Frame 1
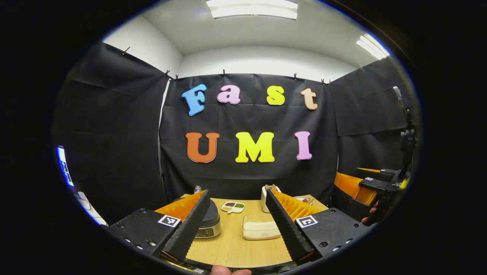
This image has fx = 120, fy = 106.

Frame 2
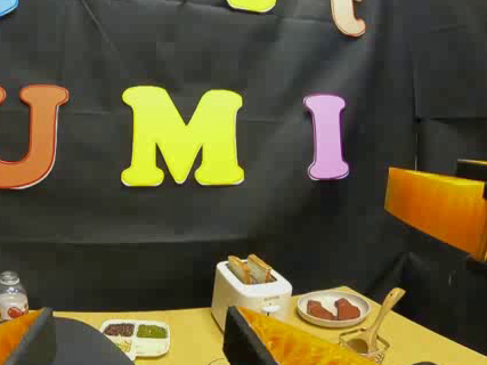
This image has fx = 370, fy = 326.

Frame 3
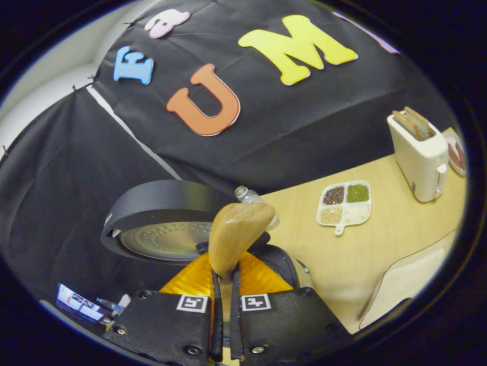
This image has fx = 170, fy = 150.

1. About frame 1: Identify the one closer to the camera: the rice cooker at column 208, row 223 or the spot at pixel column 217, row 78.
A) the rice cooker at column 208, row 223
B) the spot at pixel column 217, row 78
A
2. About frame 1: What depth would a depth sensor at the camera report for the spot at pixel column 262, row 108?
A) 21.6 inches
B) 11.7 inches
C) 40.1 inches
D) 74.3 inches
C
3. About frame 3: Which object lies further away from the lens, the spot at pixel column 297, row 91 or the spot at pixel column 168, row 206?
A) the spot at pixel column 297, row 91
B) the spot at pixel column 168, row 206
A
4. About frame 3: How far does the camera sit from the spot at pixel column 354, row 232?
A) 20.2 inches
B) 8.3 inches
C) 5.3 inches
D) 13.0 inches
D
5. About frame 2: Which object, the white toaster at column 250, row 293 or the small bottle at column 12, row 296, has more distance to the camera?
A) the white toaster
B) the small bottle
A
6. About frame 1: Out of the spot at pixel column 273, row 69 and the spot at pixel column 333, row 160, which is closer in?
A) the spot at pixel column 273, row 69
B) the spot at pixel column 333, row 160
B
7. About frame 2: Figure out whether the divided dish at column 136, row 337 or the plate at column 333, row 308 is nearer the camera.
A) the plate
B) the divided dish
B
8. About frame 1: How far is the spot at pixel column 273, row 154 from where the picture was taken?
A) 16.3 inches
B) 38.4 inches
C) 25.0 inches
B
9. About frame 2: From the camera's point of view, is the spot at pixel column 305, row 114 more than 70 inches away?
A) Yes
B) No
B
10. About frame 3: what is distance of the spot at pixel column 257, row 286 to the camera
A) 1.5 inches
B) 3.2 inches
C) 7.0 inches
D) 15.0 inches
B
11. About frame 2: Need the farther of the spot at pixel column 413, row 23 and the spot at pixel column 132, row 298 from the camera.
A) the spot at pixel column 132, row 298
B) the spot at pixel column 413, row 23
B
